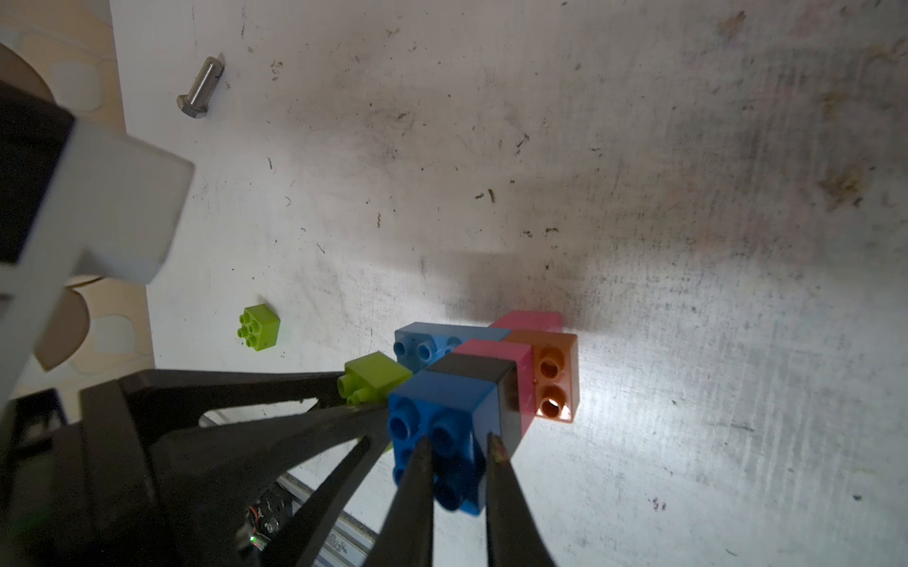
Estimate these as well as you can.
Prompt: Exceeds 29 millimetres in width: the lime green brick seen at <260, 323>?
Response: yes

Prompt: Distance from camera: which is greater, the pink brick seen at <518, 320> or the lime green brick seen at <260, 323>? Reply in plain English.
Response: The lime green brick, it's more distant.

